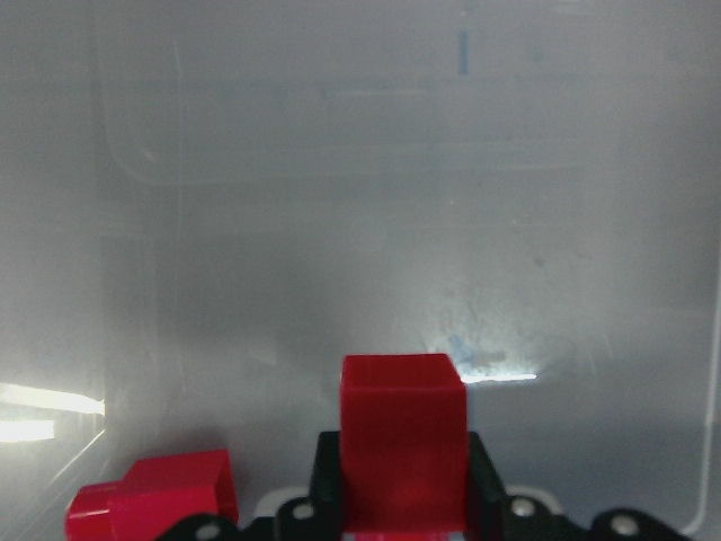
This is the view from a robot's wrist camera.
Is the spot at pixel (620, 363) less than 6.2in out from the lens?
no
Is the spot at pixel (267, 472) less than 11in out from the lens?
yes
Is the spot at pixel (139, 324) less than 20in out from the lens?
yes
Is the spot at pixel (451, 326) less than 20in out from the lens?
yes
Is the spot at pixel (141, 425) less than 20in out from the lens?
yes
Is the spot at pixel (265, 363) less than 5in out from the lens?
no
